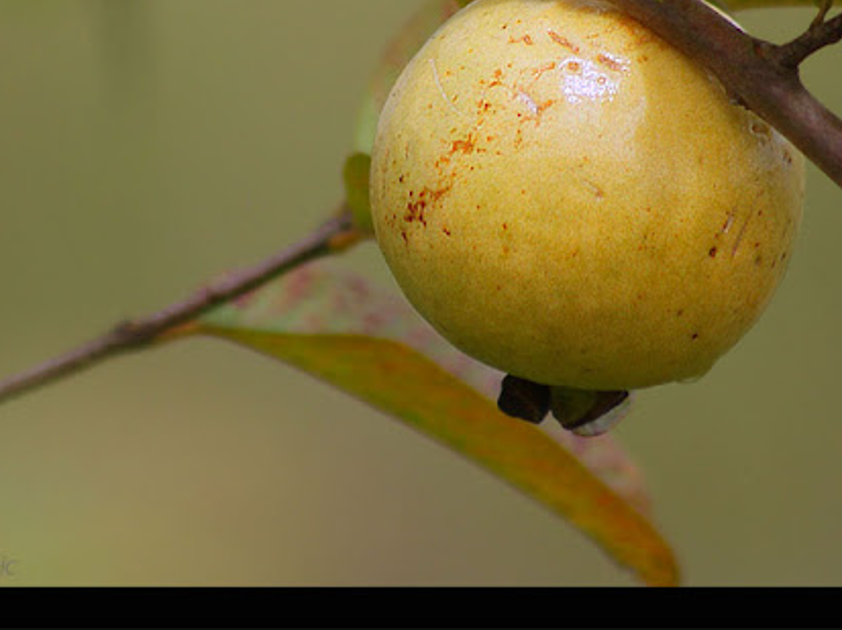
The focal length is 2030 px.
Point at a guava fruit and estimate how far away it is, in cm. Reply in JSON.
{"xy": [577, 196], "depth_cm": 26.0}
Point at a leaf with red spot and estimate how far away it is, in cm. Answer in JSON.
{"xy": [447, 404], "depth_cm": 34.2}
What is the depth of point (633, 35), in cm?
27.1
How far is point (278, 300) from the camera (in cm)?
35.5
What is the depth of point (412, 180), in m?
0.270
